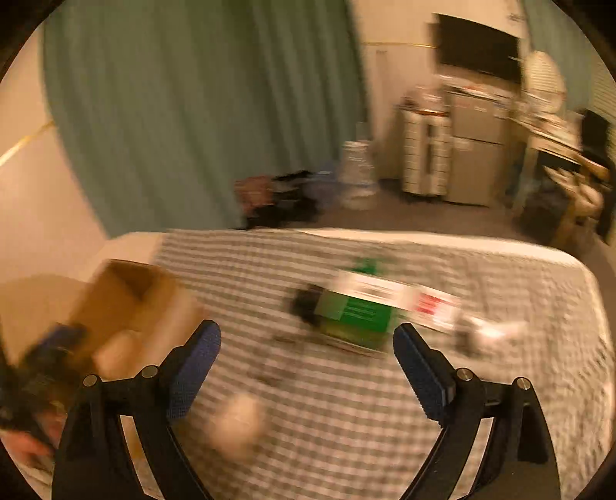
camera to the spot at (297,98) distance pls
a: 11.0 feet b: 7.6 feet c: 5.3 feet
c
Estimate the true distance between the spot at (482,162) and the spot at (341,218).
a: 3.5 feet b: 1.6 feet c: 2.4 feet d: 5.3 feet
a
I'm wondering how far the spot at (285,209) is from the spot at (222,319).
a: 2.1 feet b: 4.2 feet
b
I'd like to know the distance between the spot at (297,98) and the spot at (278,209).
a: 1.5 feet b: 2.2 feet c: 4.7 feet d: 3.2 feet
d
